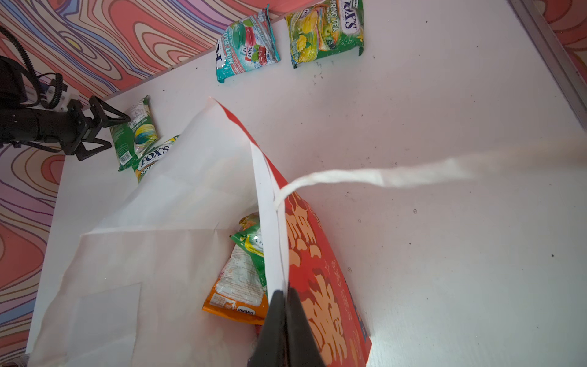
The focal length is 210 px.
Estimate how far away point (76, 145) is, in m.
0.438
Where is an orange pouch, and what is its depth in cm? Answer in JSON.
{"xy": [237, 301], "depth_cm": 25.2}
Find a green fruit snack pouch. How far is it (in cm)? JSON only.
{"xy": [245, 45], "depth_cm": 44.7}
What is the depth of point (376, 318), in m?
0.284
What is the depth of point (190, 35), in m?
0.535
